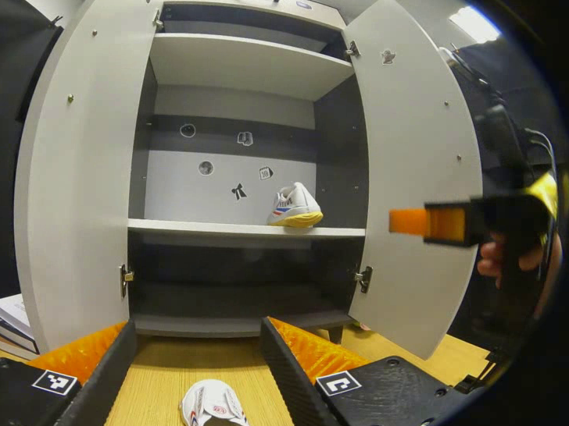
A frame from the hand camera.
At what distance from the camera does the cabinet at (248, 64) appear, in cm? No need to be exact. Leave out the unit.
46
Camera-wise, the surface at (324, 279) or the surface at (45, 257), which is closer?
surface at (45, 257)
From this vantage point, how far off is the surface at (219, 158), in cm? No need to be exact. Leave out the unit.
61
